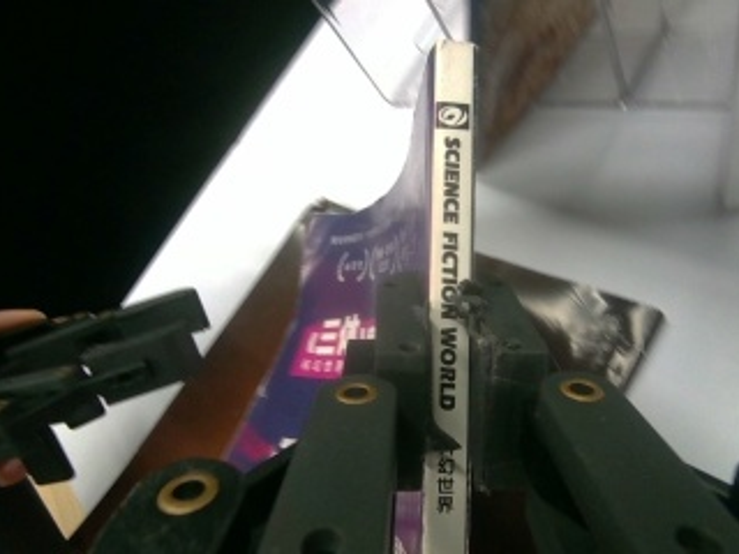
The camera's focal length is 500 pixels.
Out of the spot at (481, 462) and the spot at (192, 47), which one is the farther away? Reply in plain English.
Answer:
The spot at (192, 47), by depth.
What's the additional depth of the spot at (585, 61) compared with the spot at (354, 358)? Reply in plain English.
Answer:
Approximately 16.0 cm.
What depth does the camera see the spot at (590, 391) at? Reply in plain English.
Answer:
7.1 cm.
What is the distance between the camera and the spot at (72, 47)? Reply in plain English.
Answer:
101.8 cm, roughly.
In three-dimensional space, how far apart are the spot at (72, 47) and the spot at (481, 462)? Reply in plain English.
Answer:
It comes to 121.8 cm.
camera to the spot at (571, 169) distance pls
Reply in plain English.
Answer:
It's 22.4 cm away.
